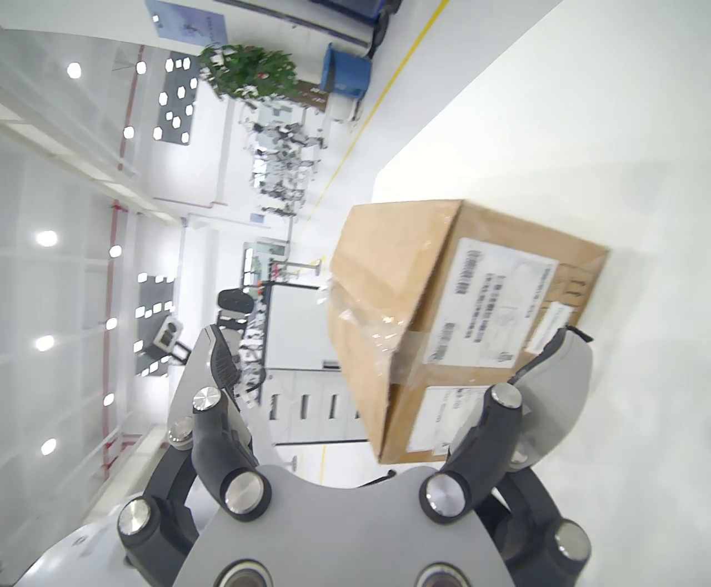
Looking through the camera, pixel (x=348, y=401) is about 110.2 cm away.
The camera sees pixel (x=399, y=338) at a depth of 21.9 cm.
From the camera's viewpoint, the farther of pixel (x=615, y=427) and pixel (x=510, y=99) is pixel (x=510, y=99).
From pixel (x=399, y=338) to pixel (x=615, y=427) it is 21.0 cm.
In camera coordinates, pixel (x=611, y=337) has a depth of 24.2 cm.
A string stretched from pixel (x=510, y=99) to pixel (x=315, y=340) would measure 93.8 cm.
Pixel (x=315, y=340) appears at a camera distance of 108.7 cm.
